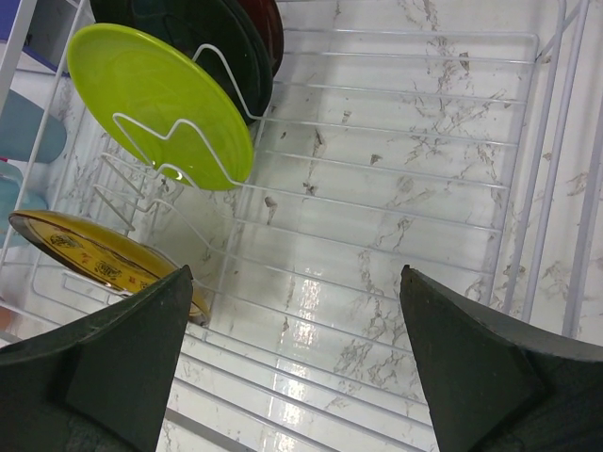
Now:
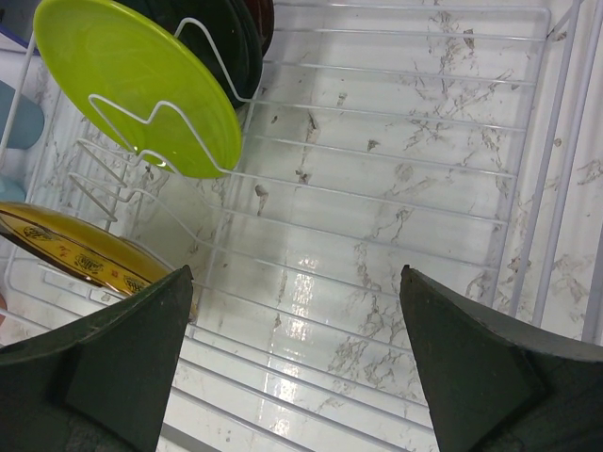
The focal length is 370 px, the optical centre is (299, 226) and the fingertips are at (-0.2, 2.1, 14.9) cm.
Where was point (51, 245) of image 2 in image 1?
[74, 252]
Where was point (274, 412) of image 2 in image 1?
[283, 409]
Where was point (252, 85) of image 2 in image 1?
[263, 103]
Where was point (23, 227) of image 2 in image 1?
[49, 235]
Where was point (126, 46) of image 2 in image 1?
[149, 70]
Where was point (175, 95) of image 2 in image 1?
[193, 113]
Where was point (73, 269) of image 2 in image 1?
[94, 275]
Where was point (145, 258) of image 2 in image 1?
[163, 263]
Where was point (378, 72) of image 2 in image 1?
[380, 91]
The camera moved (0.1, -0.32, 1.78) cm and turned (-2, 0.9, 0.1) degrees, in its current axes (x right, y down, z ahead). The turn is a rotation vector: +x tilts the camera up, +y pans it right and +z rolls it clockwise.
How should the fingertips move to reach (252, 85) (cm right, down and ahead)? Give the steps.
Same point in image 1: (263, 103)
Lens distortion: small
Without the rotation = (263, 103) rotated by (2, -0.9, -0.1) degrees = (256, 88)
Parallax in x = 256 − 252 = 4 px, too small to triangulate
Depth by eye ≈ 27.0 cm
Right of the camera = (x − centre x) × depth ÷ focal length = (252 − 299) × 27.0 ÷ 370 = -3.4 cm
Down from the camera = (y − centre y) × depth ÷ focal length = (85 − 226) × 27.0 ÷ 370 = -10.3 cm
From the fingertips = (right, down, depth) − fingertips = (-3.4, -10.3, 27.0) − (-0.2, 2.1, 14.9) = (-3.2, -12.4, 12.1) cm
Between the fingers? no
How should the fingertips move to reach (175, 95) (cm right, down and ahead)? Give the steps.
Same point in image 1: (193, 113)
Lens distortion: small
Without the rotation = (193, 113) rotated by (2, -0.9, -0.1) degrees = (185, 98)
Parallax in x = 185 − 175 = 10 px
Pixels from centre = 185 − 299 = -114 px
Depth = (focal length × move right − pixels from centre × move ahead) ÷ parallax = (370 × 0.1 − (-114) × 1.78) ÷ 10 = (37 − (-202.92)) ÷ 10 = 239.92 ÷ 10 = 24.0 cm
Right of the camera = (x − centre x) × depth ÷ focal length = (175 − 299) × 24.0 ÷ 370 = -8.0 cm
Down from the camera = (y − centre y) × depth ÷ focal length = (95 − 226) × 24.0 ÷ 370 = -8.5 cm
From the fingertips = (right, down, depth) − fingertips = (-8.0, -8.5, 24.0) − (-0.2, 2.1, 14.9) = (-7.8, -10.6, 9.1) cm
Between the fingers? no
